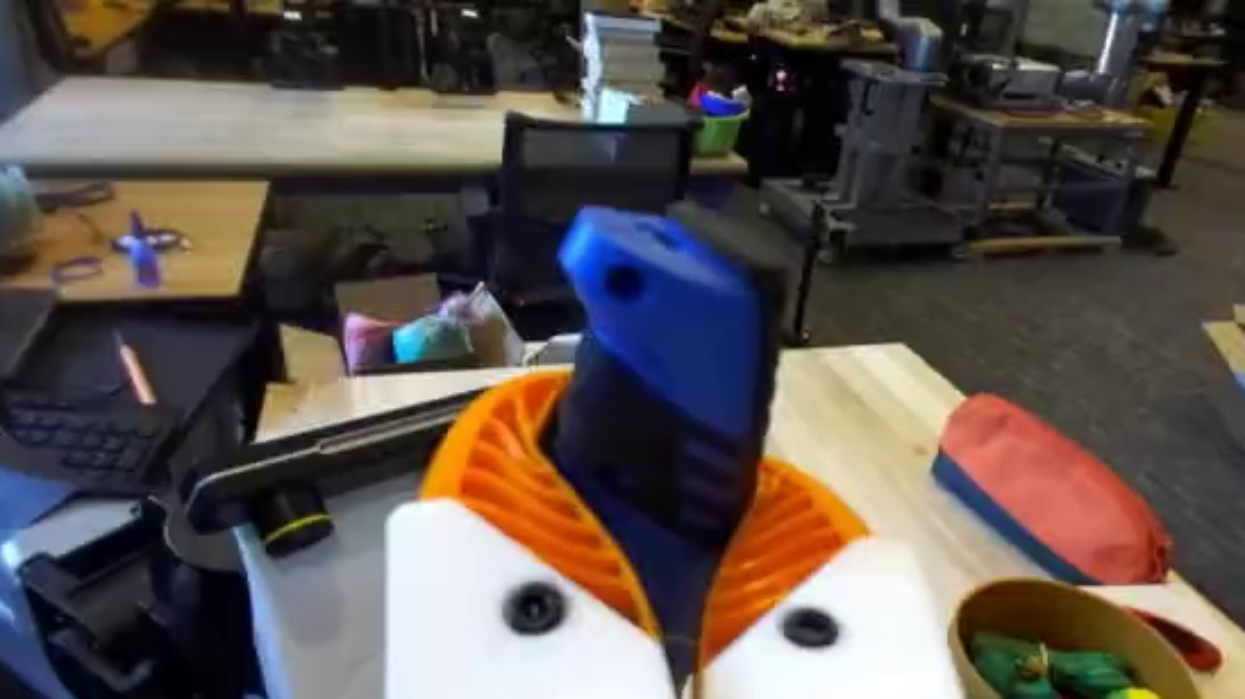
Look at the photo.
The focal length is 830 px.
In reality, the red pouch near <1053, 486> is 10 centimetres wide.
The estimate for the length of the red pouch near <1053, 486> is 23 centimetres.
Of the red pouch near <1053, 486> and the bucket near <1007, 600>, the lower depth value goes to the bucket.
